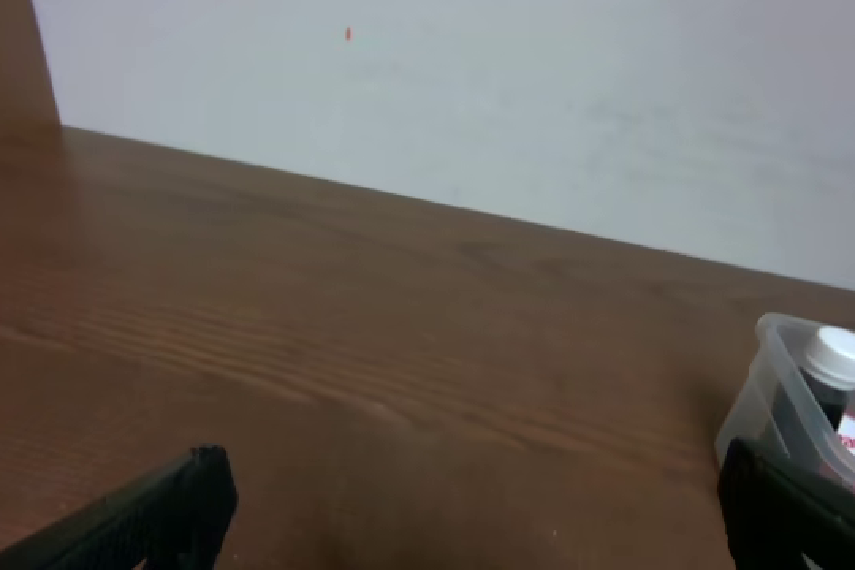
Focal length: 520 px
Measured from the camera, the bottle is 26.1 cm away.
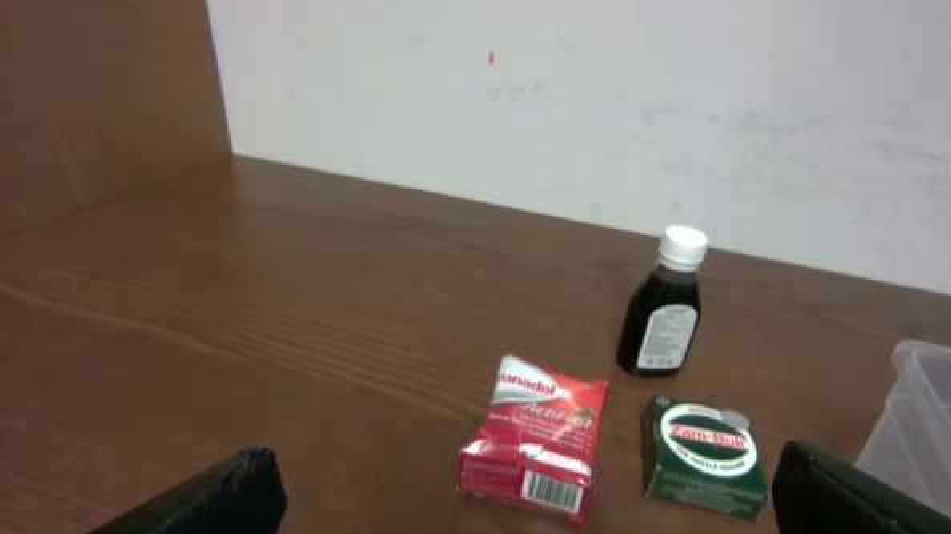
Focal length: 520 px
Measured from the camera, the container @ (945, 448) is 21.6 cm away.
